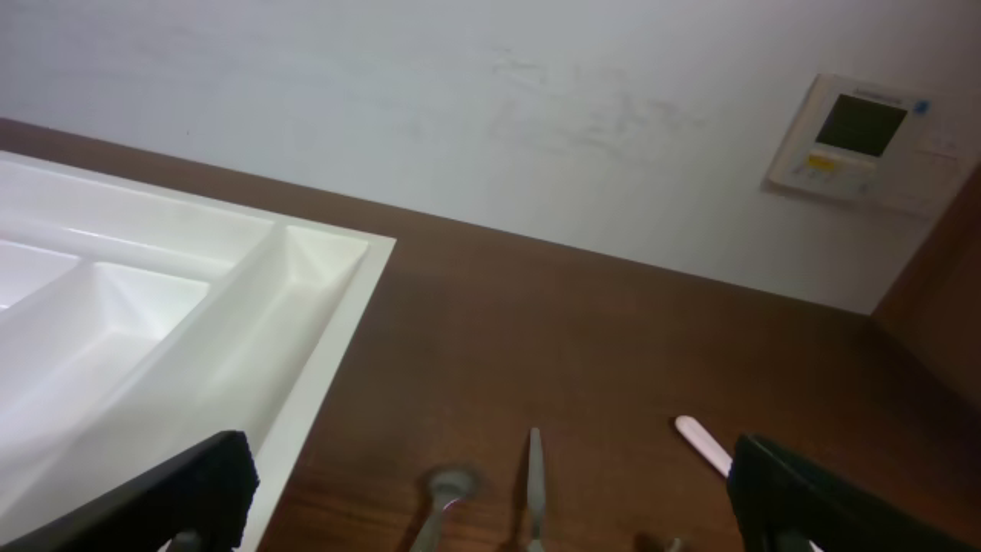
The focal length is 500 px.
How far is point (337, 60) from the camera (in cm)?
55.7
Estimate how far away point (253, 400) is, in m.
0.311
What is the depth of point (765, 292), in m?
0.658
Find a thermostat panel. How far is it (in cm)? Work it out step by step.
Pixel: (859, 137)
Edge pixels: (838, 199), (864, 83)
Apparent size = √((864 - 838)² + (199 - 83)²) = 119 px
True size ≈ 13.0 cm
Distance from the camera = focal length · true size / apparent size = 500 · 13.0 / 119 = 54.6 cm
